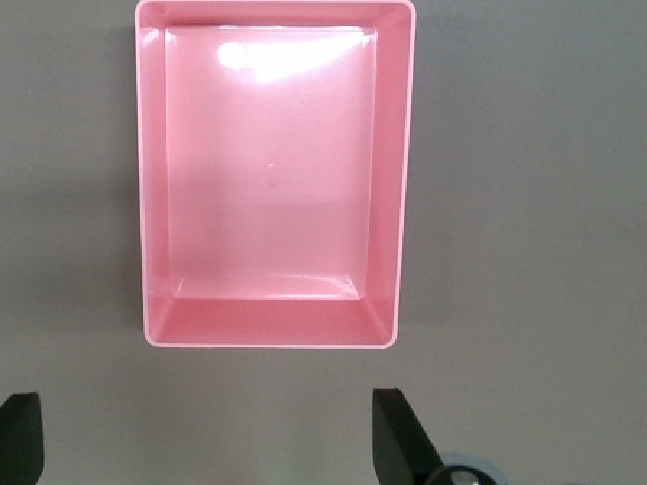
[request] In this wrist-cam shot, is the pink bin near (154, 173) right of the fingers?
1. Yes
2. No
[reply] 2
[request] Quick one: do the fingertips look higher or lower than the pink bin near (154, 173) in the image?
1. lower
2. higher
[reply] 1
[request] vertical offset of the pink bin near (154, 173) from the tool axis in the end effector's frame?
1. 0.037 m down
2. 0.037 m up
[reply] 2
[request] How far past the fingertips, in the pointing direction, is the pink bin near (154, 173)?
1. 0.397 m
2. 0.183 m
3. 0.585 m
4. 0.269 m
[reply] 1
